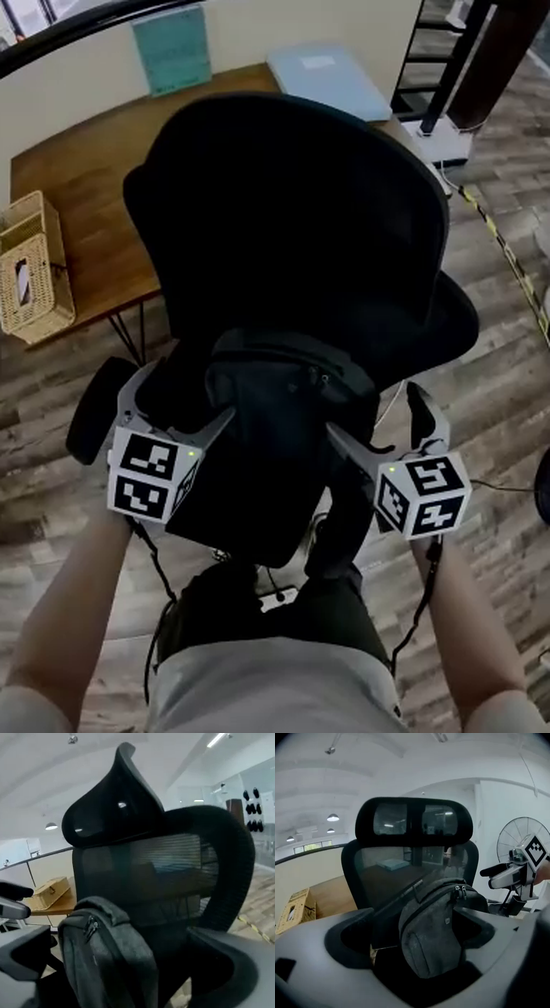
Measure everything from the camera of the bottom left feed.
The spot at pixel (29, 904) — depth? About 0.43 m.
What distance is there between the spot at pixel (25, 775) and the spot at pixel (59, 882)? About 4.16 m.
Check whether the distance from the camera to the spot at pixel (53, 804) exceeds 7 m. (yes/no) No.
In this picture, how far from the camera is the spot at pixel (59, 882)? About 0.60 m.
How far back from the lens is the spot at pixel (80, 773)? About 2.94 m.
What is the depth value of the spot at pixel (25, 775)? About 1.83 m.
Looking at this photo, what's the depth of the spot at pixel (53, 873)? About 1.00 m.
